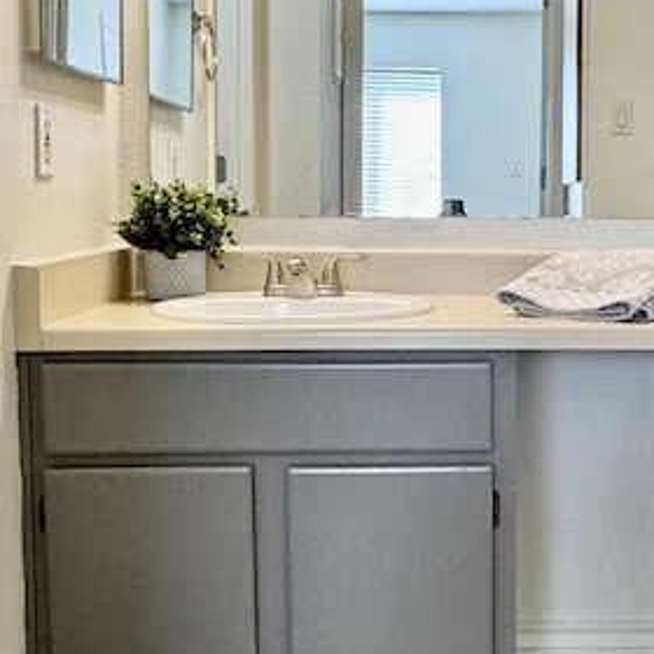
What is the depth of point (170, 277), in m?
2.121
